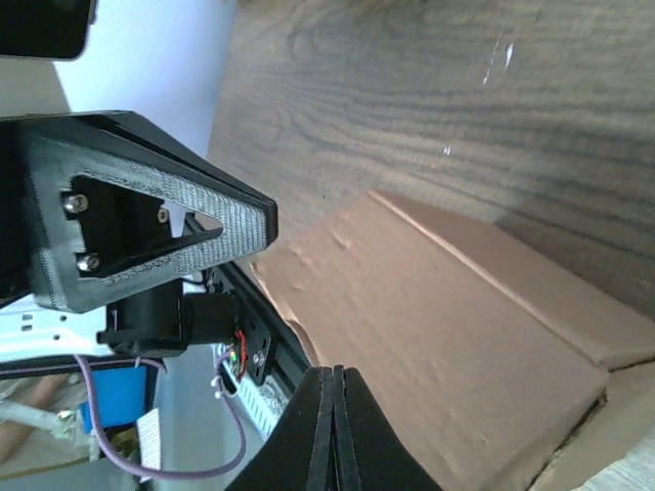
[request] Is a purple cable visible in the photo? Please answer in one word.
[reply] Yes
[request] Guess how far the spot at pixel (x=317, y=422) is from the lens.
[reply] 0.065 m
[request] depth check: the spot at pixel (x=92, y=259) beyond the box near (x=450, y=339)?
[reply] yes
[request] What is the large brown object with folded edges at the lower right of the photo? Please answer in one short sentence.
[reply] It is a cardboard box.
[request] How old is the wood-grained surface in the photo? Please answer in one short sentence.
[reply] The age of the wood-grained surface cannot be determined from the photo.
